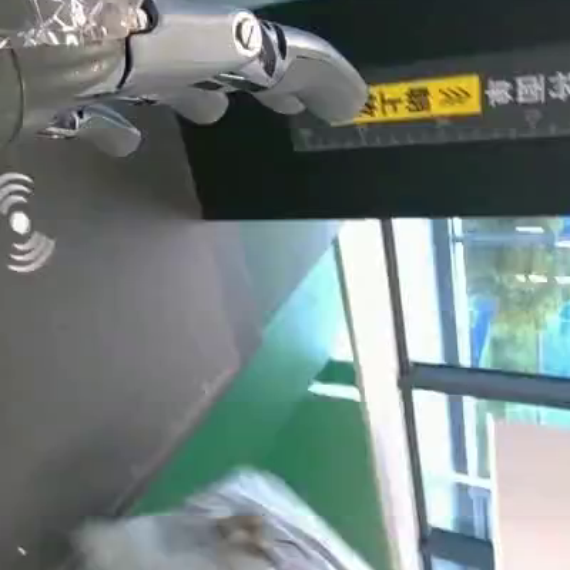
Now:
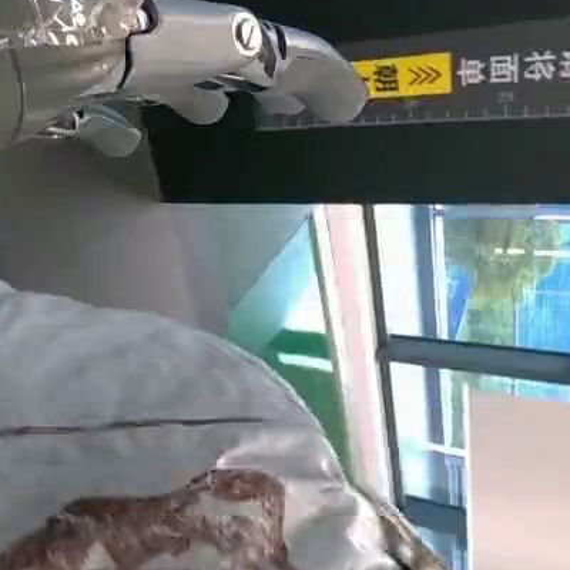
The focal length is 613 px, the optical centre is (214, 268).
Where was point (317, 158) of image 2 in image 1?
[352, 177]
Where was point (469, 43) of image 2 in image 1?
[495, 65]
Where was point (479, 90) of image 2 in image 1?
[507, 109]
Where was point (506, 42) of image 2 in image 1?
[529, 63]
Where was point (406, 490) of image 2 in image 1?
[432, 523]
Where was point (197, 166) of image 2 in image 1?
[236, 185]
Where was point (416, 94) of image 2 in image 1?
[447, 114]
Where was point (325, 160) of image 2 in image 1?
[360, 178]
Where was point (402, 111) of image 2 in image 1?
[434, 130]
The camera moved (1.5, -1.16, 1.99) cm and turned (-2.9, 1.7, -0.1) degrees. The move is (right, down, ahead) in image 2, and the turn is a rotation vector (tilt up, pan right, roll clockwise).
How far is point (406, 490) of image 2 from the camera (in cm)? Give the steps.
Match in image 1: (432, 523)
Lens distortion: small
Corrected for the turn = (432, 523) rotated by (2.9, -1.7, 0.1) degrees = (407, 485)
Shift in y = 485 - 490 = -5 px, too small to triangulate
Depth by eye ≈ 330.5 cm
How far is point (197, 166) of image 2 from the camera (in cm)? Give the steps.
Match in image 1: (236, 185)
Lens distortion: small
Corrected for the turn = (236, 185) rotated by (2.9, -1.7, 0.1) degrees = (218, 153)
Shift in x = 218 - 197 = 21 px
Pixels from centre = 218 - 214 = 4 px
Depth = (focal length × move right - pixels from centre × move ahead) / shift = (613 × 1.5 - 4 × 1.99) / 21 = (919.5 - 7.96) / 21 = 911.54 / 21 = 43.4 cm
